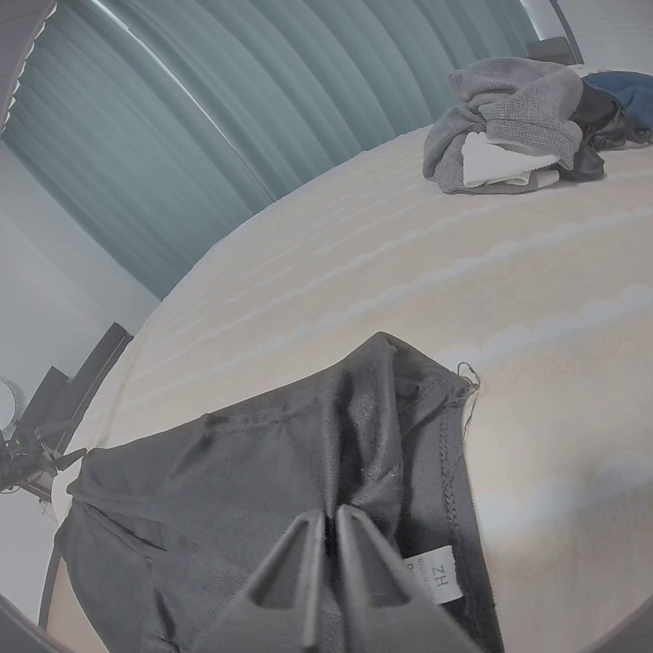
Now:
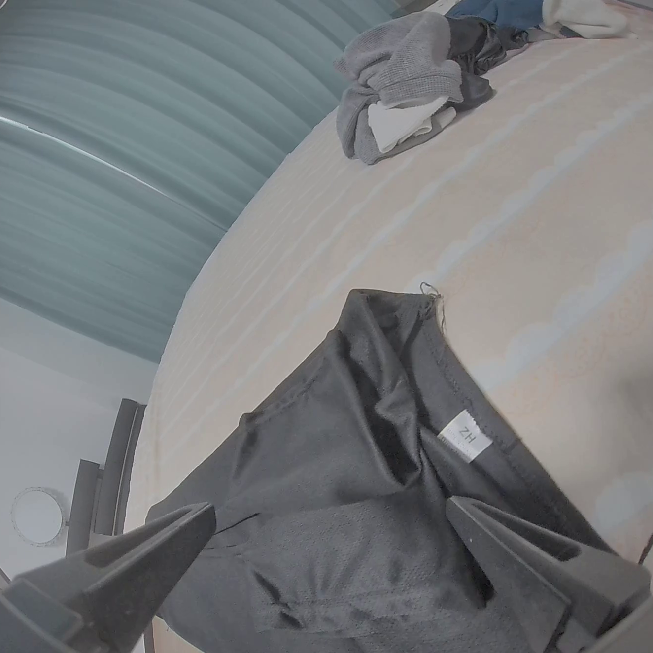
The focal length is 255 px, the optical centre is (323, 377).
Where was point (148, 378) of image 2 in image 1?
[145, 313]
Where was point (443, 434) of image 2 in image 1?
[413, 563]
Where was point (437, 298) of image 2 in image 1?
[473, 387]
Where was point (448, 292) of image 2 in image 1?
[488, 386]
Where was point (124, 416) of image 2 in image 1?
[108, 341]
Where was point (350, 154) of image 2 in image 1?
[428, 175]
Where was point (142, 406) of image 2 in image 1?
[128, 337]
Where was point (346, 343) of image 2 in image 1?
[348, 393]
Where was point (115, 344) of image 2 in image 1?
[127, 267]
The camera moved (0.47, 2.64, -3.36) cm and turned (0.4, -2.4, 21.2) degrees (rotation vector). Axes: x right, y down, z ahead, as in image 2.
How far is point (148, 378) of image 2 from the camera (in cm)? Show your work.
Match in image 1: (145, 313)
Lens distortion: too large to triangulate
Estimated depth: about 225.3 cm
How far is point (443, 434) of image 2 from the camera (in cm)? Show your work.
Match in image 1: (413, 563)
Lens distortion: too large to triangulate
Estimated depth: about 11.3 cm
